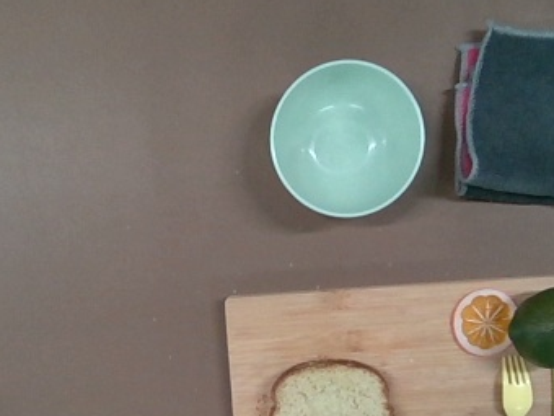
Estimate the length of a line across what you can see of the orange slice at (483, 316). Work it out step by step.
True size ≈ 5.6 cm
Endpoints: (483, 289), (483, 354)
Size in pixels = 354 − 289 = 65 px
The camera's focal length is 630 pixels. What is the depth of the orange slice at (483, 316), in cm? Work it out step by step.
Depth = focal length × true size ÷ size in pixels = 630 × 5.6 ÷ 65 = 54.3 cm
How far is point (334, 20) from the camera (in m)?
0.53
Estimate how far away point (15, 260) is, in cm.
56.0
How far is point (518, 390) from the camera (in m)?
0.54
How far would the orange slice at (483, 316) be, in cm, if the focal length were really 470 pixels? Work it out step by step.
Depth = focal length × true size ÷ size in pixels = 470 × 5.6 ÷ 65 = 40.5 cm
